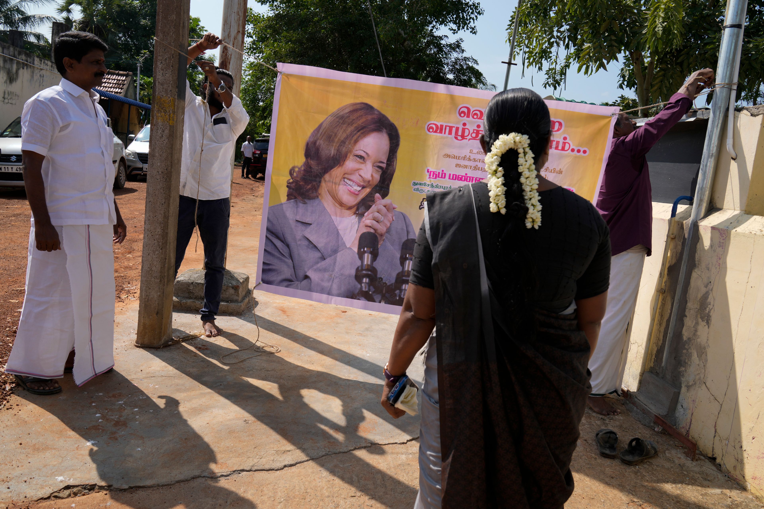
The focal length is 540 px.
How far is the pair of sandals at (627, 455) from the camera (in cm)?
301.4
